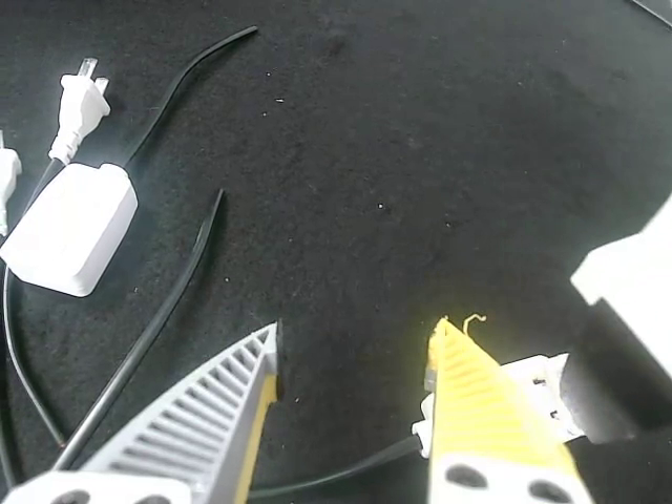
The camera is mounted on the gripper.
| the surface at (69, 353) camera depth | 175 mm. |
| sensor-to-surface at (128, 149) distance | 223 mm. |
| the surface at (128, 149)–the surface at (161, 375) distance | 109 mm. |
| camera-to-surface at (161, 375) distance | 174 mm. |
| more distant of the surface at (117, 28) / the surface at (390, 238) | The surface at (117, 28). |
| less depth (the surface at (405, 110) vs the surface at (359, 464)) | The surface at (359, 464). |
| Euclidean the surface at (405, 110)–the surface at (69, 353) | 195 mm. |
